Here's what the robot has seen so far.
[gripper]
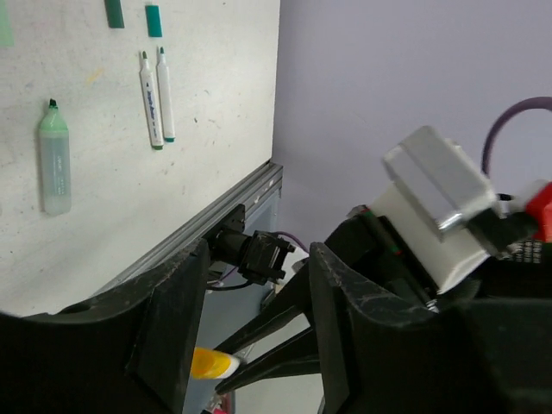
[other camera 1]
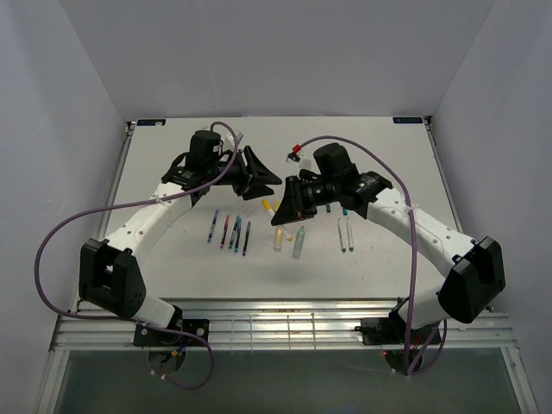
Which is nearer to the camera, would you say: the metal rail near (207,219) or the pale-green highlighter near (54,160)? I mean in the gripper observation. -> The metal rail near (207,219) and the pale-green highlighter near (54,160) differ in depth, and the closer of them is the pale-green highlighter.
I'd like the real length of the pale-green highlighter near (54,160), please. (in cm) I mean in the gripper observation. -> From one end to the other, the pale-green highlighter near (54,160) is roughly 10.3 centimeters.
